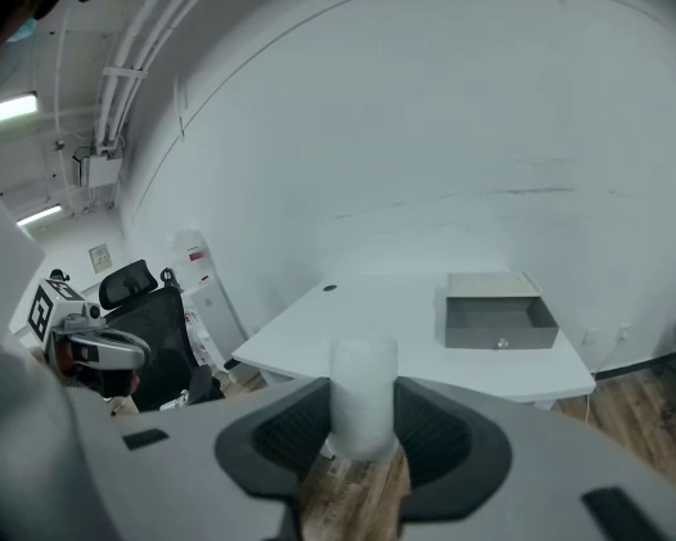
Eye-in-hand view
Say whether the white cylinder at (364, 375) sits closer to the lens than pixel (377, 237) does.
Yes
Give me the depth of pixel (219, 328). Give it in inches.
About 54.2 inches
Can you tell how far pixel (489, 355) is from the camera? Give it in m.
About 0.278 metres
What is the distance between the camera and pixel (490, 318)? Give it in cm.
About 36.8 centimetres
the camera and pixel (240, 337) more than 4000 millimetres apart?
No
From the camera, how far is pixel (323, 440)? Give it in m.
About 0.090 metres
